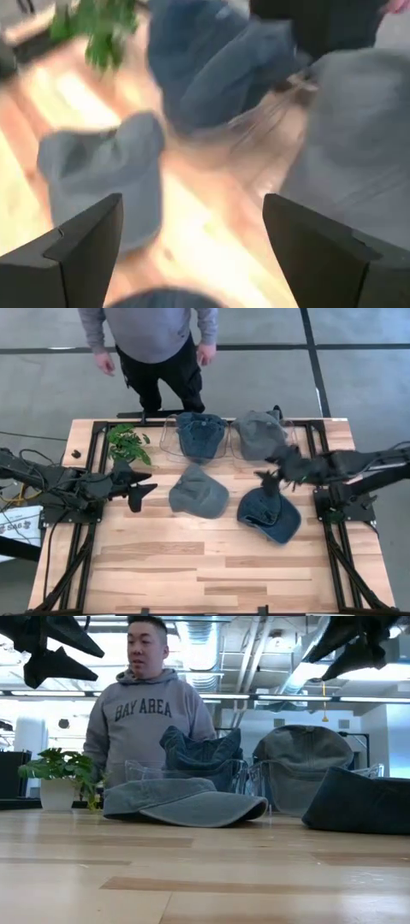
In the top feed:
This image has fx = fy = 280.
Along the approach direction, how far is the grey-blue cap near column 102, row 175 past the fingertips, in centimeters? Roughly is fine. About 22 centimeters.
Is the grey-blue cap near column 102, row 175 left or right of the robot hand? Left.
